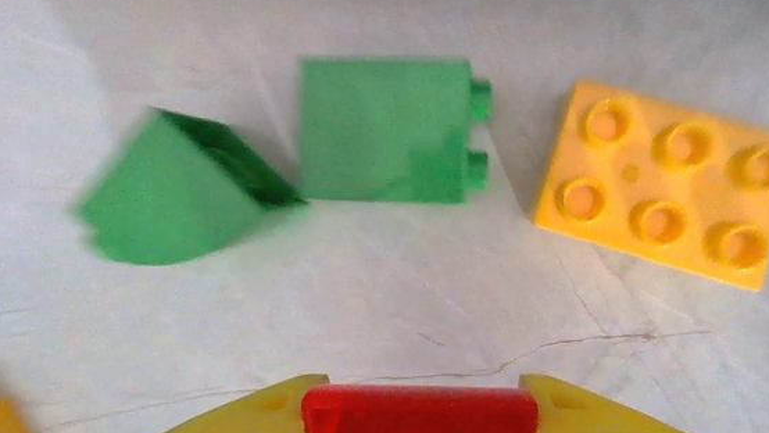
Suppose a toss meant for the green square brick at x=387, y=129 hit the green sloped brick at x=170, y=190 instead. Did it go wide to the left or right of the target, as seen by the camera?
left
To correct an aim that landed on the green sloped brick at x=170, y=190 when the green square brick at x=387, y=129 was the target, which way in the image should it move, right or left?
right
